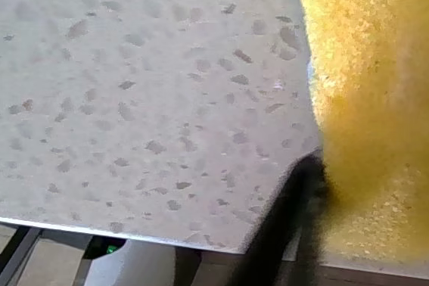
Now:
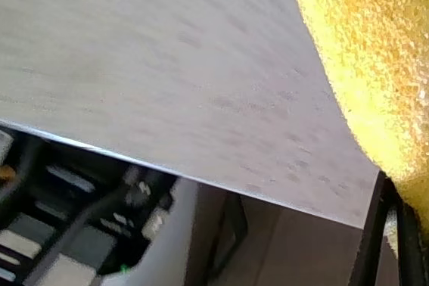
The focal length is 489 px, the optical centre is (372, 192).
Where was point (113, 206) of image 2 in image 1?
hidden
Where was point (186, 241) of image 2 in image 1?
hidden
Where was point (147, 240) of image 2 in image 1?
hidden
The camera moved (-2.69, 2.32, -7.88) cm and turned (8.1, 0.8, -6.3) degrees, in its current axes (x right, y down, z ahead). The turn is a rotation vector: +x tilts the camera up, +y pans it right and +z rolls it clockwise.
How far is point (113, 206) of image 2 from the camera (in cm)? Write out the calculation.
Match in image 1: hidden, so can't triangulate
Depth ≈ 86.6 cm
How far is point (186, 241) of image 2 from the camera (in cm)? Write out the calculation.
Match in image 1: hidden, so can't triangulate
Depth ≈ 92.6 cm
